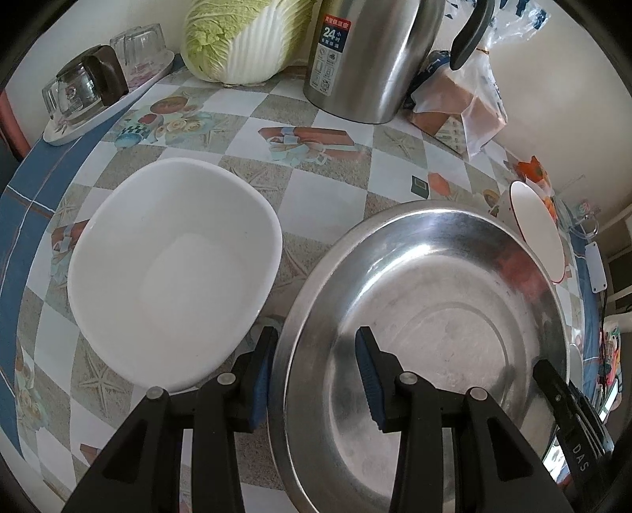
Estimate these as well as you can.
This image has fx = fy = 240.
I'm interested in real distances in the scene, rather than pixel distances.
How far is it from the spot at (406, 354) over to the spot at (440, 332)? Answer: 3 cm
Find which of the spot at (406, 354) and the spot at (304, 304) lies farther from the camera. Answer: the spot at (406, 354)
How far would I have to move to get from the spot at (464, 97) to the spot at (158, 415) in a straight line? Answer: 34 cm
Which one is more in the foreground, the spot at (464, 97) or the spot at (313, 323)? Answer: the spot at (313, 323)
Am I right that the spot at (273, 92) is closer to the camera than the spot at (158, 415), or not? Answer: nope
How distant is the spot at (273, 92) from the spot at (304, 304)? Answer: 27 cm
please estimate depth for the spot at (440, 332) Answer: 14 cm
